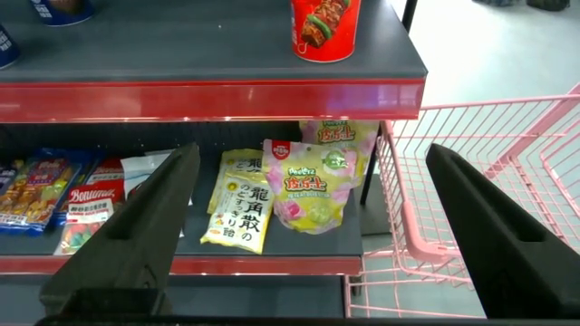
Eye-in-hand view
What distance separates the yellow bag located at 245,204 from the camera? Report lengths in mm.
667 mm.
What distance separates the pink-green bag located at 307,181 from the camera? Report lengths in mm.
560 mm.
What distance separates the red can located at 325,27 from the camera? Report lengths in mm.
270 mm.
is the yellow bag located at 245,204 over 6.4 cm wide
Yes.
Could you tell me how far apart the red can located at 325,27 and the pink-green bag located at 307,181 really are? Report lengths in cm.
33.1 cm.
